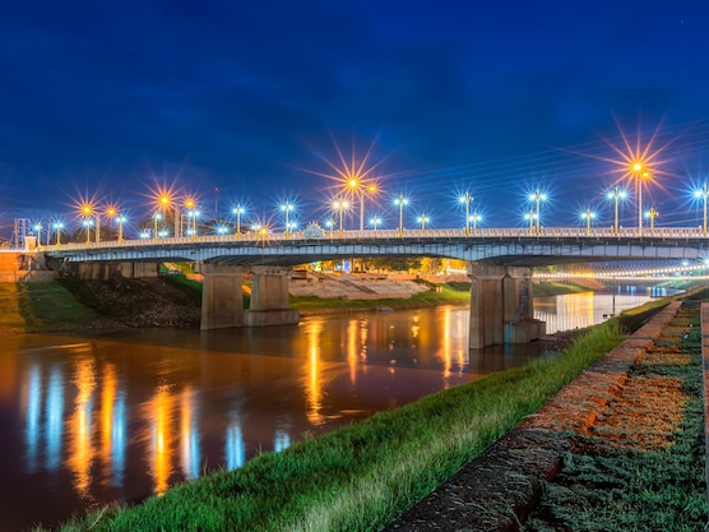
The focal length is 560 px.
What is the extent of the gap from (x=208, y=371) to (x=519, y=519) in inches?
1334

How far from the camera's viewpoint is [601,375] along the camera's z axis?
1159 cm

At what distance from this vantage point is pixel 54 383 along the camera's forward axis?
3219cm

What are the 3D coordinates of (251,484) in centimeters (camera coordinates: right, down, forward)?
(-208, 442, 1134)

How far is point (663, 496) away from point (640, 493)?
0.69ft

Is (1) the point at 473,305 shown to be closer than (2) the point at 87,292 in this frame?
Yes

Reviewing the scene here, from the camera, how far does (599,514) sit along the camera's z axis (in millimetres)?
4996

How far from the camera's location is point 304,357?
140 ft

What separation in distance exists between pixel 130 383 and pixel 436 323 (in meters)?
46.4

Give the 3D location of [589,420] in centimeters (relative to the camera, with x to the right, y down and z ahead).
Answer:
(343, 225, 807)

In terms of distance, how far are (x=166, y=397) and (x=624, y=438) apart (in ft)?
83.2

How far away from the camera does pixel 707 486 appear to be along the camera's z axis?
5274 mm

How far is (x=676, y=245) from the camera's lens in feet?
149

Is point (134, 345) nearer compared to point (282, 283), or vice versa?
point (134, 345)

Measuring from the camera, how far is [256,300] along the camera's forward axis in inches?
2764

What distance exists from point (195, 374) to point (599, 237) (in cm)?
3410

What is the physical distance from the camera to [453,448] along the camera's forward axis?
7876mm

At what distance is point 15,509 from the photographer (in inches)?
561

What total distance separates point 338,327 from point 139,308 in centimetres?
2633

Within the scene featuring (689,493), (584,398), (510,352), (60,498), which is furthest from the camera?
(510,352)

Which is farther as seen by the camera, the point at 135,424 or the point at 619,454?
the point at 135,424

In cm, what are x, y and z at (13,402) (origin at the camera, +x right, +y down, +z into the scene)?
(-1660, 665, 2743)

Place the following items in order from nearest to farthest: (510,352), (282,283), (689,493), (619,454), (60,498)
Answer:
1. (689,493)
2. (619,454)
3. (60,498)
4. (510,352)
5. (282,283)
